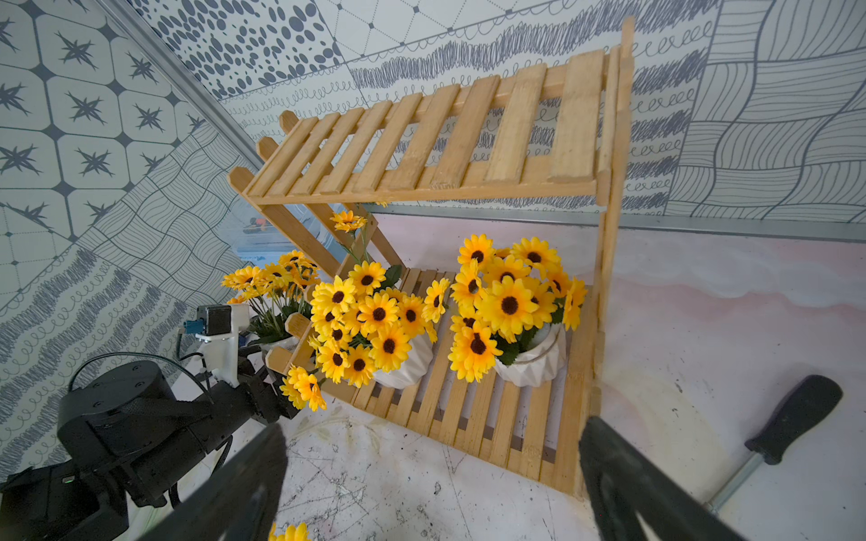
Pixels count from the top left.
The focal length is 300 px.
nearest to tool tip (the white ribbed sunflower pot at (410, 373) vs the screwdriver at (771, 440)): The white ribbed sunflower pot.
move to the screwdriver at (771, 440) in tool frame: 28.4 cm right / 14.7 cm down / 10.4 cm forward.
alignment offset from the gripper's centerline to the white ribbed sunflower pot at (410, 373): 2.4 cm left / 18.5 cm down.
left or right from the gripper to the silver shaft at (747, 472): Right.
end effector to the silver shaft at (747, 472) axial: 9.4 cm.
